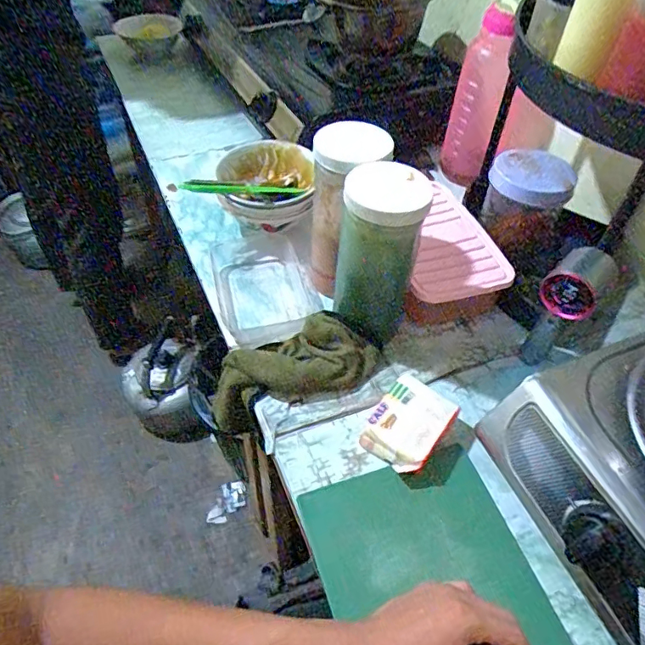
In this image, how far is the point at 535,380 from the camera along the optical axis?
0.478 m

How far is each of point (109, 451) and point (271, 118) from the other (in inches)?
35.61

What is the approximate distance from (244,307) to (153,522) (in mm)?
818

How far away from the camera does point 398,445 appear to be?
1.676 ft

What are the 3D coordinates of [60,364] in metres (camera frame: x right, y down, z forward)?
(-0.662, 0.106, 1.251)

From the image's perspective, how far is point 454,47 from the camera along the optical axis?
0.997 metres

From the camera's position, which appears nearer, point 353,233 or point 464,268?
point 353,233

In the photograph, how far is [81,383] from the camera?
1.253 metres

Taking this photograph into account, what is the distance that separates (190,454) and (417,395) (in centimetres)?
91.5

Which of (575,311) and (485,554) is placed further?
(575,311)

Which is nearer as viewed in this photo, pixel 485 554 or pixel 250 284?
pixel 485 554

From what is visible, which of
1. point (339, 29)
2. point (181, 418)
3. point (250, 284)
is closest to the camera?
point (250, 284)

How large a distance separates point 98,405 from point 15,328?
0.266 m

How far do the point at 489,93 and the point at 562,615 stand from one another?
0.746 m

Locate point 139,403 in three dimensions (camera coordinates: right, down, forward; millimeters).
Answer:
(-470, 208, 1273)

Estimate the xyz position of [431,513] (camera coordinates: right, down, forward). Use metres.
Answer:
(0.110, 0.192, 0.499)

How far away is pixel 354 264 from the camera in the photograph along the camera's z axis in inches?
21.72

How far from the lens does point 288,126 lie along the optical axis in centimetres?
104.5

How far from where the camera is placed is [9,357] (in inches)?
47.73

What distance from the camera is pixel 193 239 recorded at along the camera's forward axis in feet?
2.490

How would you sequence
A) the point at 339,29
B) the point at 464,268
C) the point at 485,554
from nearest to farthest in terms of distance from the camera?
the point at 485,554 → the point at 464,268 → the point at 339,29

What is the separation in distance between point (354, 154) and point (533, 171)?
9.52 inches

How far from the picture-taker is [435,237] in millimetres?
671
